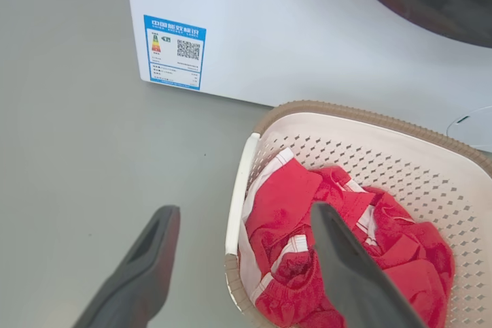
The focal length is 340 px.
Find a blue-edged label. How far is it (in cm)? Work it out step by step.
Position in the image: (174, 39)
Endpoints: (147, 49), (203, 57)
Span in the image = √((203 - 147)² + (57 - 49)²) = 57 px
Actual span ≈ 6.4 cm
Distance from the camera = focal length × actual span / span in the image = 340 × 6.4 / 57 = 38.2 cm
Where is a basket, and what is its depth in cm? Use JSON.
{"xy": [397, 158], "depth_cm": 38.3}
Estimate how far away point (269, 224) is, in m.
0.375
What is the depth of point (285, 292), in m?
0.342
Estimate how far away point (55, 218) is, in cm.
35.5
